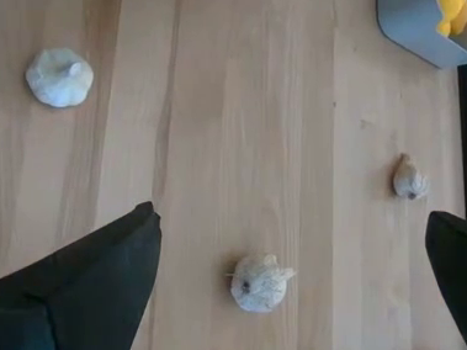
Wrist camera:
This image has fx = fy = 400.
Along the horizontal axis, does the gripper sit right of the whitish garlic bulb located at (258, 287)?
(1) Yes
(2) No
1
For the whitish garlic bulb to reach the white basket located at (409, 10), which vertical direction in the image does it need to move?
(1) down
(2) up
2
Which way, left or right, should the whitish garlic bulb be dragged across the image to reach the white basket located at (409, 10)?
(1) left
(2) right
2
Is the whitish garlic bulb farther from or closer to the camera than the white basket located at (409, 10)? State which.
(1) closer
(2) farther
1
